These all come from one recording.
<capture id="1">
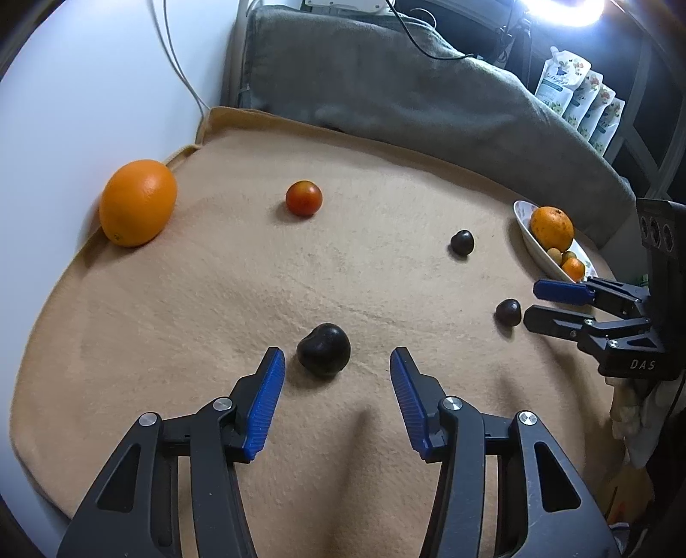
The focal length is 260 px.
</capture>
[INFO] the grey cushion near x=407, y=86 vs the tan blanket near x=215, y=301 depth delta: 11.2 centimetres
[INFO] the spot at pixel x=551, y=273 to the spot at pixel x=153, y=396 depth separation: 13.6 centimetres
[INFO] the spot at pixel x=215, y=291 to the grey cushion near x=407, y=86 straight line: 32.7 centimetres
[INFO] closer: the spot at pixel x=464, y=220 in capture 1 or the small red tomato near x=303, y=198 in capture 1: The small red tomato near x=303, y=198 in capture 1
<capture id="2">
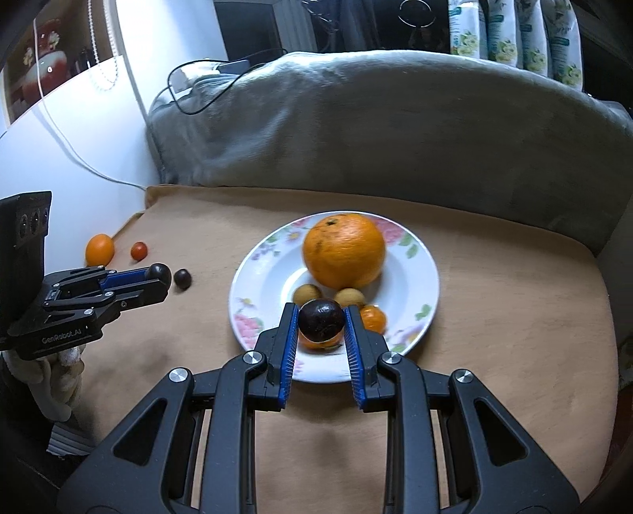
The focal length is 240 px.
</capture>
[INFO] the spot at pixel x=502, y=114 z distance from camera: 15.4 centimetres
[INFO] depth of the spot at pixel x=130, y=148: 38.8 centimetres
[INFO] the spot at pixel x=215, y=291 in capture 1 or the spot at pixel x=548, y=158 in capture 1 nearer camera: The spot at pixel x=215, y=291 in capture 1
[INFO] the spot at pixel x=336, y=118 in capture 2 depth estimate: 23.3 centimetres
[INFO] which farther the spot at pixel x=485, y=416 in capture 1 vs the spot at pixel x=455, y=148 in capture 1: The spot at pixel x=455, y=148 in capture 1
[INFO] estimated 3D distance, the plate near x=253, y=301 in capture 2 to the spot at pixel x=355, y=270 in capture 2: 9.4 centimetres
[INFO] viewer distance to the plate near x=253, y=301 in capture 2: 21.1 centimetres
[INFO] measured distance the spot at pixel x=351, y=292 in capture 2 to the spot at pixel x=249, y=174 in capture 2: 24.2 centimetres
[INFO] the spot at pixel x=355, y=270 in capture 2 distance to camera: 18.9 centimetres
